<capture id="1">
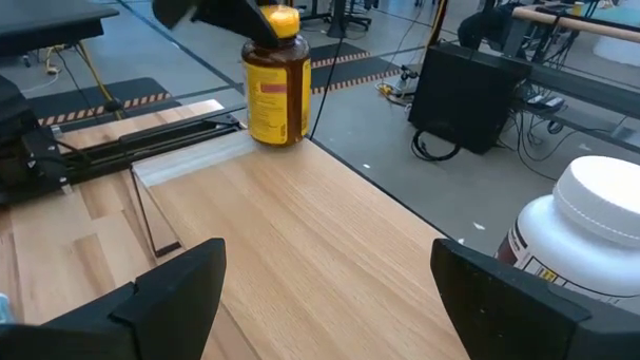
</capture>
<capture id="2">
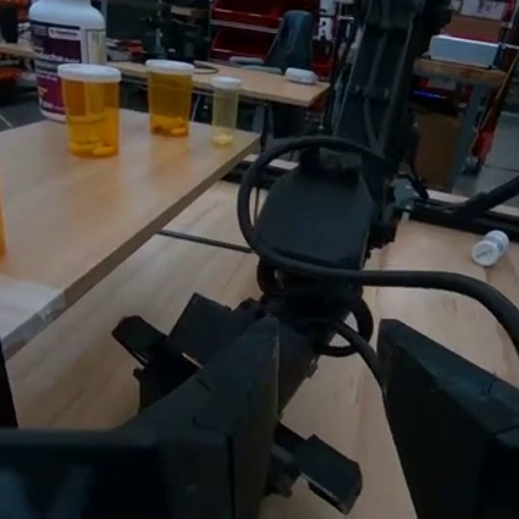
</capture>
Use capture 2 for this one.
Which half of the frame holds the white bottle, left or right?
Left.

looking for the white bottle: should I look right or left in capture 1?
Right.

